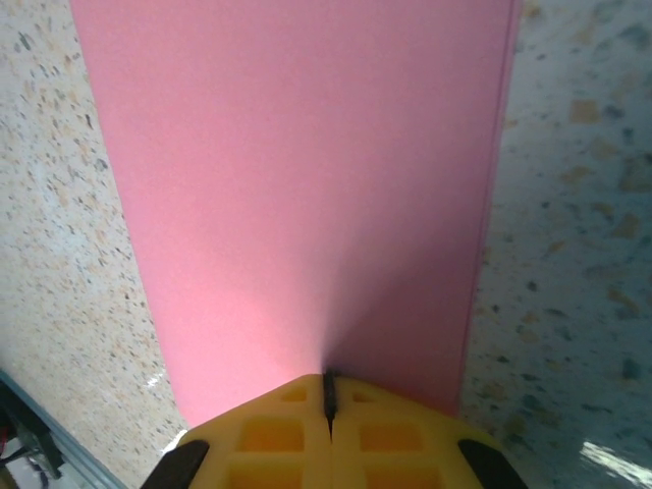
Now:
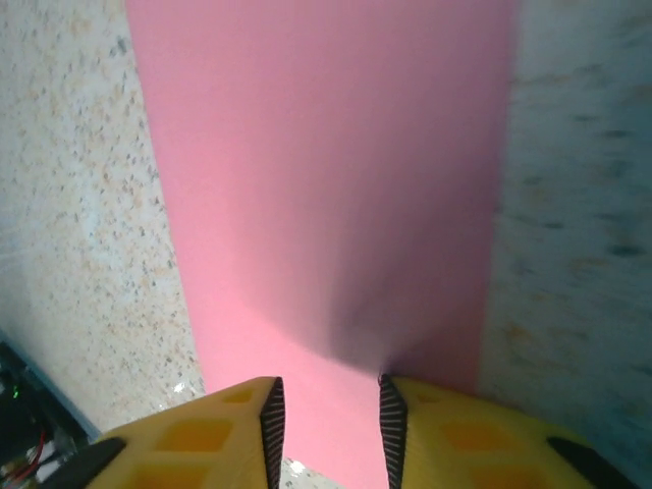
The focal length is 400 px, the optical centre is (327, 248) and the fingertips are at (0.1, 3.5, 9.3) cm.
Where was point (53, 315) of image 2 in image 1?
[2, 313]
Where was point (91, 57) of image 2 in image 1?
out of view
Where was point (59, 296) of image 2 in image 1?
[5, 294]
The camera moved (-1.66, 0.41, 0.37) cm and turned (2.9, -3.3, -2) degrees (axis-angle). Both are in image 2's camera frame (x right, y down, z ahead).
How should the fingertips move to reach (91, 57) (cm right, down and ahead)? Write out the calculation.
In image 1: out of view, so can't triangulate
Estimated depth ≈ 12.5 cm
Right of the camera ≈ -7.5 cm
Down from the camera ≈ -6.1 cm
Offset = (right, down, depth) - fingertips = (-7.5, -6.1, 12.5) - (0.1, 3.5, 9.3) = (-7.6, -9.6, 3.2) cm
Would the fingertips close on that exact spot? no
